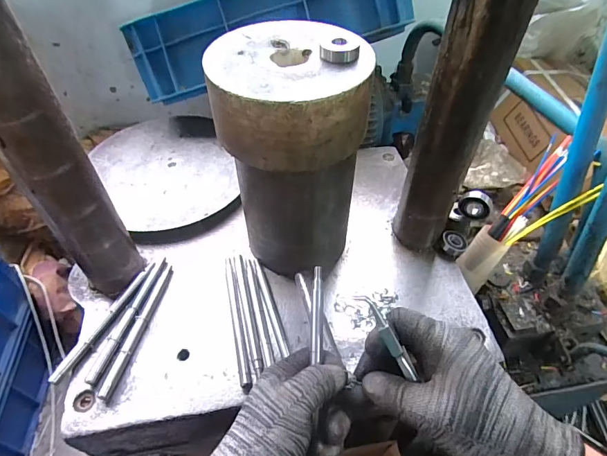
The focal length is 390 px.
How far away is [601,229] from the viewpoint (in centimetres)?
44.5

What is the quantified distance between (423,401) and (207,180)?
0.430 meters

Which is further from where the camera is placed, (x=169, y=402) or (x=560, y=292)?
(x=560, y=292)

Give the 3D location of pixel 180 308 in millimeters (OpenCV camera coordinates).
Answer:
(-145, 96, 460)

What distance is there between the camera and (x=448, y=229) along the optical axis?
1.733 feet

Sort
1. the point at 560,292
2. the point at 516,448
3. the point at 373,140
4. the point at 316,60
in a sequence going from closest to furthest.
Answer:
1. the point at 516,448
2. the point at 316,60
3. the point at 560,292
4. the point at 373,140

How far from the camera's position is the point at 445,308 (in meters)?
0.461

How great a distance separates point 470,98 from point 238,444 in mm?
347

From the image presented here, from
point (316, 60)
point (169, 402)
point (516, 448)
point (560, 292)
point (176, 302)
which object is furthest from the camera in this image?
point (560, 292)

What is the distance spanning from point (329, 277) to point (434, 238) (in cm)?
15.0

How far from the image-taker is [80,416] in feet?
1.258

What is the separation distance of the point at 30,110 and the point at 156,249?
247mm

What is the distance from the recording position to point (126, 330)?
0.437 meters

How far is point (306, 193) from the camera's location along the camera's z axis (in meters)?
0.377

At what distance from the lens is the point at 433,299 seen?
1.545ft

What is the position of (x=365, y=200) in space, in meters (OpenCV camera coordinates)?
(0.092, -0.041, 0.577)

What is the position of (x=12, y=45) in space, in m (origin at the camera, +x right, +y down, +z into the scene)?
(-0.208, -0.130, 0.278)

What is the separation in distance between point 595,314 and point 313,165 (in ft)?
1.634

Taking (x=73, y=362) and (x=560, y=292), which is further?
(x=560, y=292)

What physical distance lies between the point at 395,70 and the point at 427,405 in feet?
2.454

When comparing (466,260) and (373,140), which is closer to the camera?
(466,260)

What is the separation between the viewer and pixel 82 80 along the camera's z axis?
0.898m

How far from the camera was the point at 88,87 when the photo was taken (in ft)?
2.994
